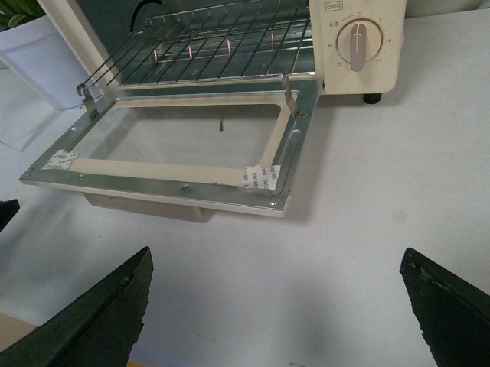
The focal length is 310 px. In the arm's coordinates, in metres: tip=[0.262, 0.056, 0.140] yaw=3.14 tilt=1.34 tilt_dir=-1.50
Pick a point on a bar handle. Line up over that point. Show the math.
Bar handle: pixel (146, 209)
Spot straight below the gripper: (309, 365)
Error right in the picture ~ -0.133 m
Error up in the picture ~ 0.138 m
Picture right, in the arm's axes = (cos(yaw), sin(yaw)) = (cos(3.14), sin(3.14)) = (-1.000, 0.002)
Picture up, in the arm's axes = (-sin(yaw), cos(yaw)) = (-0.002, -1.000)
Move = error right * picture right + error up * picture up = -0.133 * (-1.000, 0.002) + 0.138 * (-0.002, -1.000) = (0.133, -0.138) m
New position = tip + move = (0.262, 0.056) + (0.133, -0.138) = (0.395, -0.082) m
Length of the move = sqrt(0.133**2 + (-0.138)**2) = 0.192 m
Already lined up (within 0.02 m)? 0.192 >= 0.02, so no
